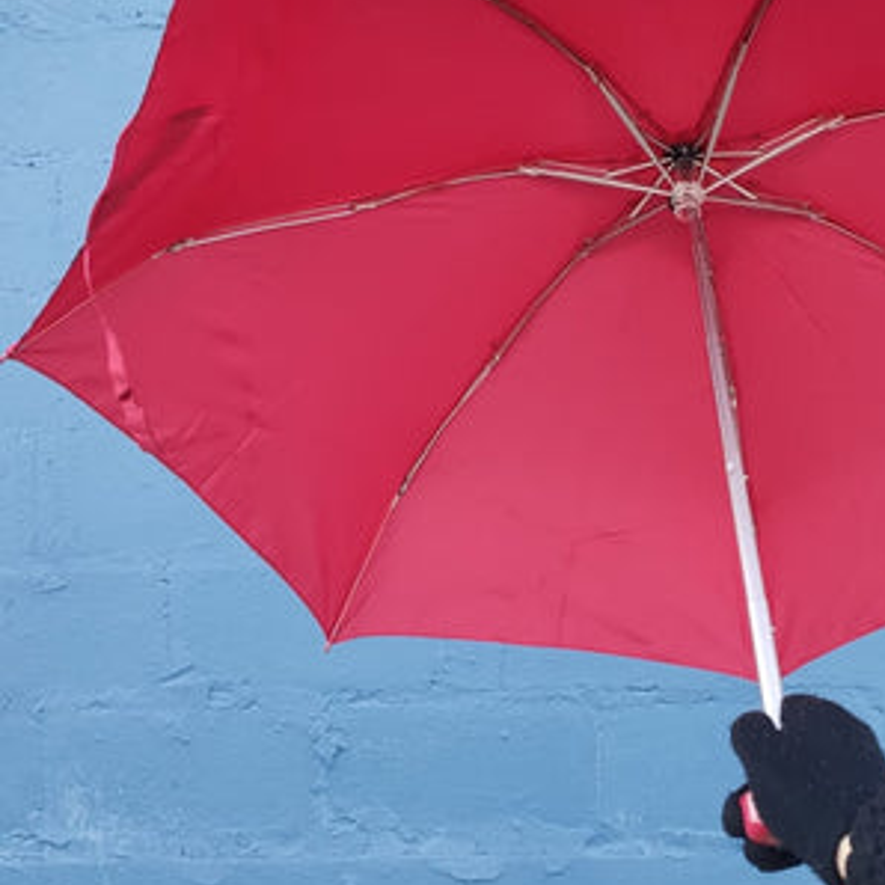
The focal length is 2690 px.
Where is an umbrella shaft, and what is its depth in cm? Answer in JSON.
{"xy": [735, 473], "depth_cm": 185.3}
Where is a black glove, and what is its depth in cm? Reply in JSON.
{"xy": [806, 782], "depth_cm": 165.2}
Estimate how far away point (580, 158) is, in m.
1.806
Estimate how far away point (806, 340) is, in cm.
190.3
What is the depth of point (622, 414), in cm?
190.0
